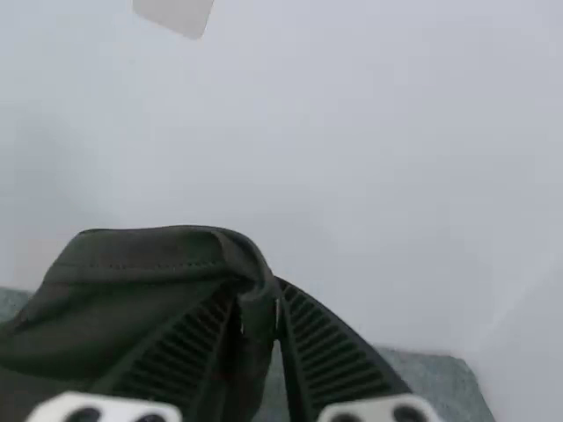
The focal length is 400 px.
<question>Depth of the point at (216, 155) from the viewer? No need to be exact.</question>
<answer>I'd say 40 centimetres.</answer>
<question>Determine the distance from the point at (343, 389) to the point at (167, 104). No need to be exact.</question>
<answer>Straight line: 34 centimetres.</answer>
<question>If you measured from the camera, would the point at (505, 317) or the point at (362, 348) be closer?</question>
<answer>Should be the point at (362, 348).</answer>
<question>The point at (167, 104) or the point at (433, 269): which one is farther away from the camera?</question>
<answer>That would be the point at (433, 269).</answer>
